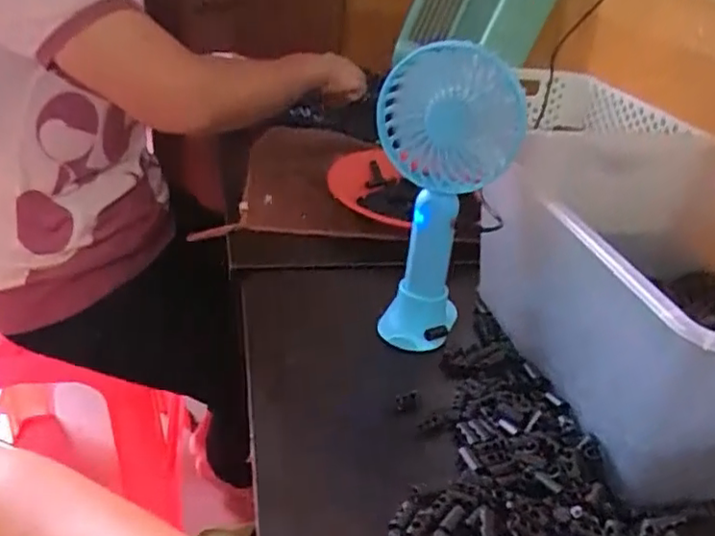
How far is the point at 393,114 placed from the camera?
49.2cm

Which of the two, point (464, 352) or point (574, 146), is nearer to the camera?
point (464, 352)

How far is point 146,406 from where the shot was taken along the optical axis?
1048 millimetres

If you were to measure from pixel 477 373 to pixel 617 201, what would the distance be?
296mm

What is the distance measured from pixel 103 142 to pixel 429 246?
18.81 inches

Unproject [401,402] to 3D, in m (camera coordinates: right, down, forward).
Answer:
(0.029, 0.091, 0.432)

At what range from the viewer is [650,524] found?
35.8 centimetres

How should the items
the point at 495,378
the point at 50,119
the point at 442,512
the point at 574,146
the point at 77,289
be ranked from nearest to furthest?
the point at 442,512, the point at 495,378, the point at 574,146, the point at 50,119, the point at 77,289

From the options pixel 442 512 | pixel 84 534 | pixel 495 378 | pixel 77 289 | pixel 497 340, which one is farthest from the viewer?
pixel 77 289

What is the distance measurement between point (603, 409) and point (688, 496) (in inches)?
2.58

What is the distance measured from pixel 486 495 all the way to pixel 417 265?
0.634 feet

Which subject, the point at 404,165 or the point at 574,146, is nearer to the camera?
the point at 404,165

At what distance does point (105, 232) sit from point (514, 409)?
0.639m

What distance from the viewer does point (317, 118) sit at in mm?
1023

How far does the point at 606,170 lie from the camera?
0.623 meters

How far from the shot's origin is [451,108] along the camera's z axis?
0.438m

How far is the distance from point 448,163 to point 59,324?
58.9cm

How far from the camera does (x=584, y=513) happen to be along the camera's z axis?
356 mm

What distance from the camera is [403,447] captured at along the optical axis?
41.0cm

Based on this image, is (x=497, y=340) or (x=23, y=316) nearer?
(x=497, y=340)

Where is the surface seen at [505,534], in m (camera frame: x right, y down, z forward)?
(0.079, 0.143, 0.344)

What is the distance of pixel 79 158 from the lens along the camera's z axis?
81.4 centimetres

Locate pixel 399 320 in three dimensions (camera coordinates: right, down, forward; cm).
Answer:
(3.3, 4.1, 50.7)
